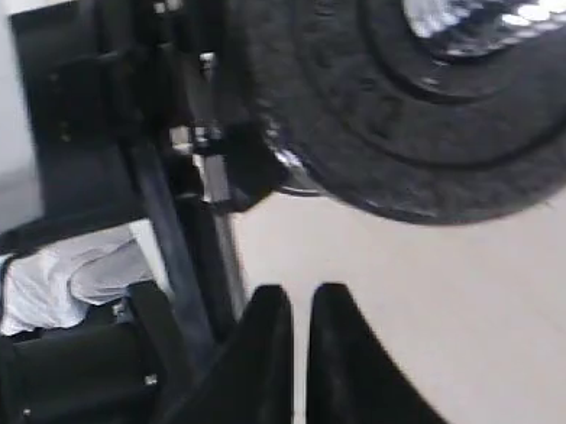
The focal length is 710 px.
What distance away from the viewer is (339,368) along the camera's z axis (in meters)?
0.09

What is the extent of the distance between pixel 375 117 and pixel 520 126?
0.090 ft

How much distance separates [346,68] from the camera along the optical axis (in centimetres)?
13.2

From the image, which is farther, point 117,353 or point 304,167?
point 117,353

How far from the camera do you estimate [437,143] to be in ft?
0.44

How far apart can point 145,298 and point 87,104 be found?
0.36 meters

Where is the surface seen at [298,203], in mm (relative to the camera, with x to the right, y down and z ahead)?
(9, -5, 420)

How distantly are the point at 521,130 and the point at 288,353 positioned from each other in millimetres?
66

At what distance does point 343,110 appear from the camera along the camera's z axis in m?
0.13

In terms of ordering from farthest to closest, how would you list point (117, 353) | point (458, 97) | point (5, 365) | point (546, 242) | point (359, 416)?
point (117, 353), point (5, 365), point (546, 242), point (458, 97), point (359, 416)

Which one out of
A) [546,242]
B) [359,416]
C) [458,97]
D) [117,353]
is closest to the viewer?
[359,416]

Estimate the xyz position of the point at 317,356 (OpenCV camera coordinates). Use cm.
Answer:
(0.5, 1.9, 9.5)

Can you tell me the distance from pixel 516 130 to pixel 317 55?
0.04m

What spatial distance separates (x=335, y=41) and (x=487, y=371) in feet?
0.71

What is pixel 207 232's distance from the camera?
0.17 metres

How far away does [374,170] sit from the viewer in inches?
5.25

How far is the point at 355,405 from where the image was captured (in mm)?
82

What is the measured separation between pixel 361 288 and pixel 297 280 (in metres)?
0.06

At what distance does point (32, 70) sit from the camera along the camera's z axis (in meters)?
0.17

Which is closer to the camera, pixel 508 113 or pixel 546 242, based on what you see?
pixel 508 113

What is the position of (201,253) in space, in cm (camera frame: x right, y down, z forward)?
(-1.9, 1.0, 17.3)

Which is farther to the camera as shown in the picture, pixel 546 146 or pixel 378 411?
pixel 546 146

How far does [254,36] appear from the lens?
0.435ft
